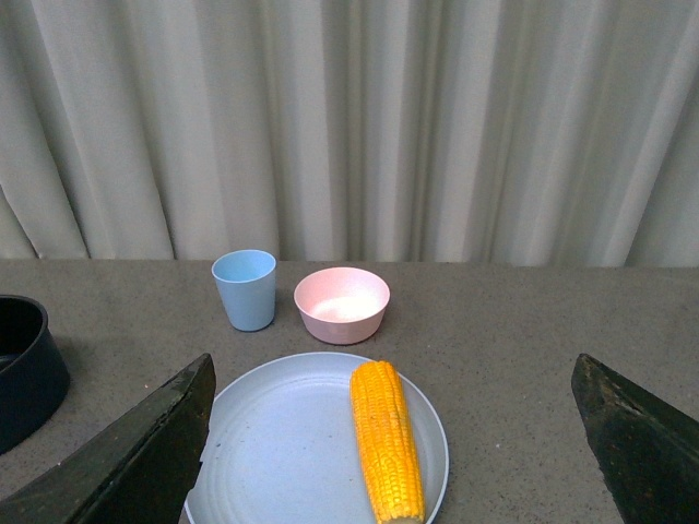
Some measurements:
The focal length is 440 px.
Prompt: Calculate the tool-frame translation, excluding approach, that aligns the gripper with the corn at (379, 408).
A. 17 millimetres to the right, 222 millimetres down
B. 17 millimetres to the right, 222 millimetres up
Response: A.

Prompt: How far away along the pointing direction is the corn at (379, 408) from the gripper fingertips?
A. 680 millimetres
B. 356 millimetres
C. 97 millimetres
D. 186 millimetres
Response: D.

